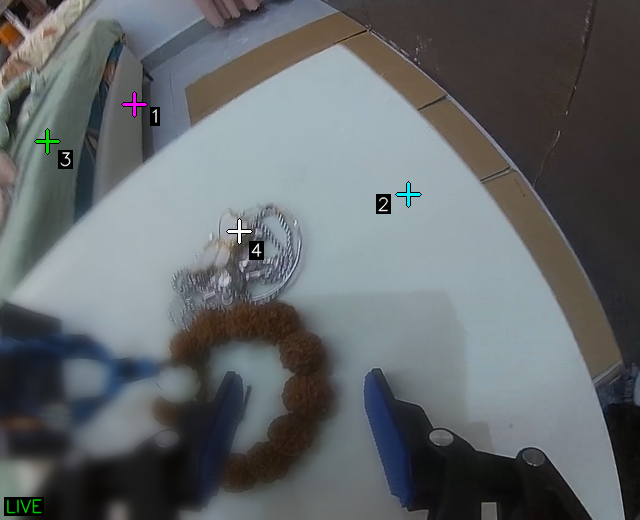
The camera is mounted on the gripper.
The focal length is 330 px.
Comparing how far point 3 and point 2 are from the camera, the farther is point 3.
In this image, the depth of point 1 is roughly 919 millimeters.
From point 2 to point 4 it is 87 millimeters.
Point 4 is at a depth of 166 millimeters.
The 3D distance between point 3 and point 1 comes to 577 millimeters.
